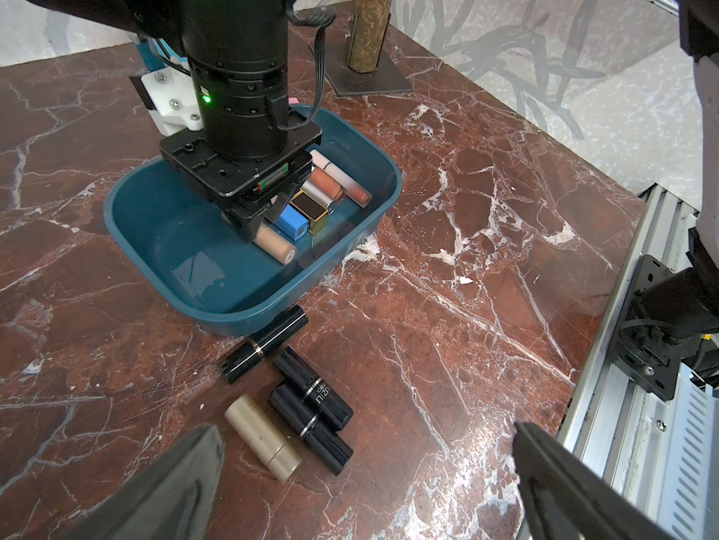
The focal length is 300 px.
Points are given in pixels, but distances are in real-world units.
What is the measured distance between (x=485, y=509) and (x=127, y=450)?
0.895 feet

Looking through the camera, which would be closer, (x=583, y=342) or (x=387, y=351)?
(x=387, y=351)

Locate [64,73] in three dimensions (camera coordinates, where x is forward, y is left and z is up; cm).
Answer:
(38.5, 37.2, 23.3)

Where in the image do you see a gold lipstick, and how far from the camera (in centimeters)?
[262, 437], 22.2 centimeters

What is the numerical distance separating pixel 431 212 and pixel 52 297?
388mm

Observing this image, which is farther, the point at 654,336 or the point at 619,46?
the point at 619,46

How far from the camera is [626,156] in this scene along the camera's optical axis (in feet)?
1.83

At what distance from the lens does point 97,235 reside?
0.29m

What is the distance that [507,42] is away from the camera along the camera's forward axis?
23.31 inches

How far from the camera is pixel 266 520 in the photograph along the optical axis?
0.21 meters

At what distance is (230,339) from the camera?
10.55 inches

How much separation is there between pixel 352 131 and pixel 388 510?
34.5 centimetres

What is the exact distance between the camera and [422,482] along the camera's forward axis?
24.2 centimetres

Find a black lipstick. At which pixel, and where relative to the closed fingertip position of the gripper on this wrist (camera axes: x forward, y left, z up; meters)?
[264,344], offset (0.160, 0.081, -0.008)

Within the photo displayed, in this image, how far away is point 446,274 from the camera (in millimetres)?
350

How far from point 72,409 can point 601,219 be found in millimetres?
655

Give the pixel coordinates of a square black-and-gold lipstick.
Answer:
(312,212)

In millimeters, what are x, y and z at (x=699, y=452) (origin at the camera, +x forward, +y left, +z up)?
(299, -343, -172)

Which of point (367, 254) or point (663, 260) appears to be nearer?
point (367, 254)

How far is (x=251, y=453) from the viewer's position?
0.758 ft
